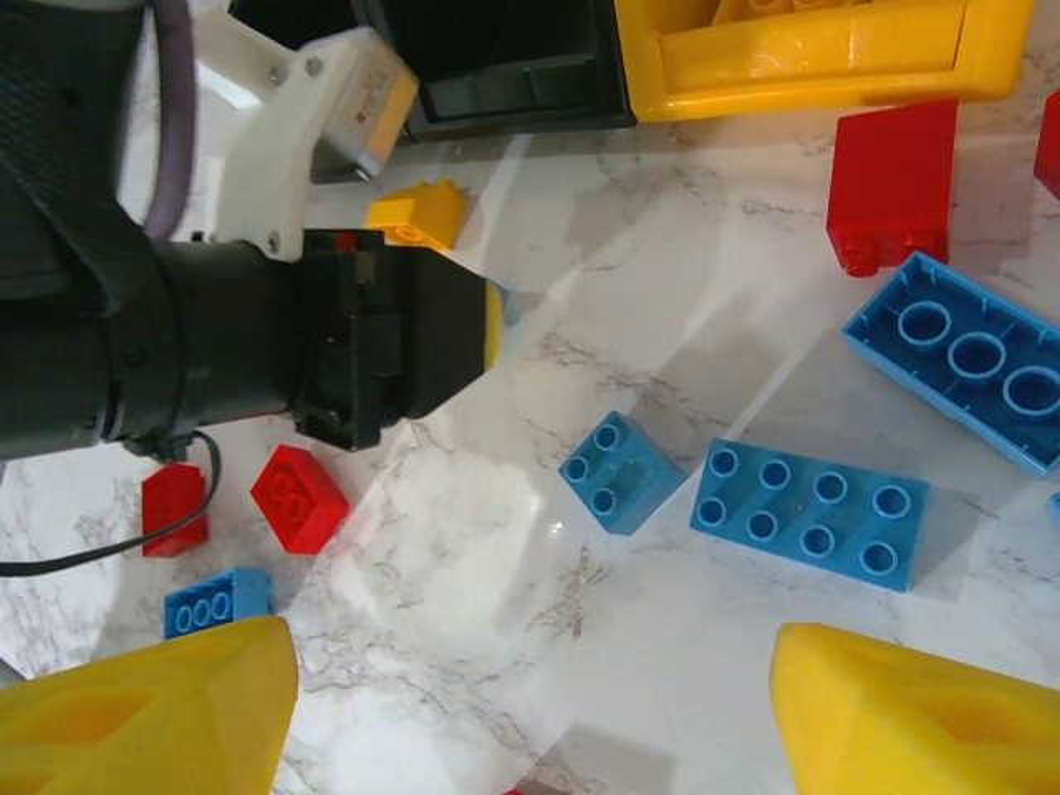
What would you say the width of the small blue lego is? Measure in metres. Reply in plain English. The width across the small blue lego works out to 0.035 m.
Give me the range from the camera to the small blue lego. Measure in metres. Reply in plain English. The small blue lego sits 0.229 m from the camera.
